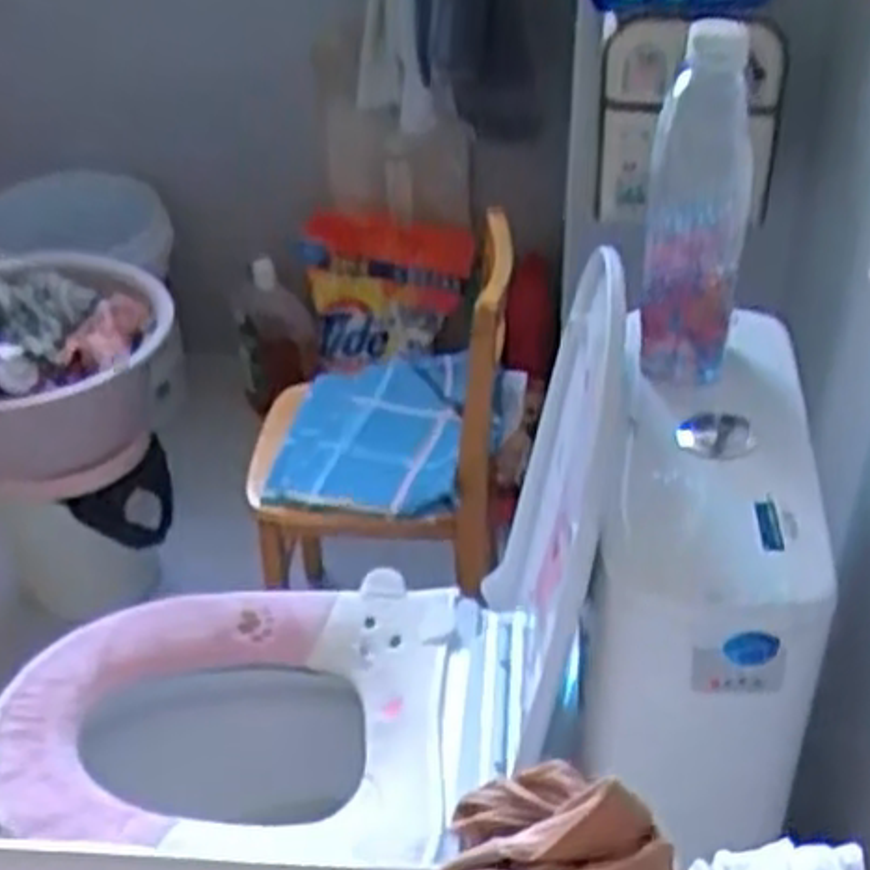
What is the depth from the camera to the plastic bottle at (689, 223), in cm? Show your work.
Edge pixels: (714, 17), (685, 386)
True span parallel to the image plane: about 26.6 cm
Span in pixels = sqrt((714 - 685)^2 + (386 - 17)^2) = 370 px
Focal length: about 1240 px
Depth = focal length * true span / span in pixels = 1240 * 26.6 / 370 = 89.1 cm
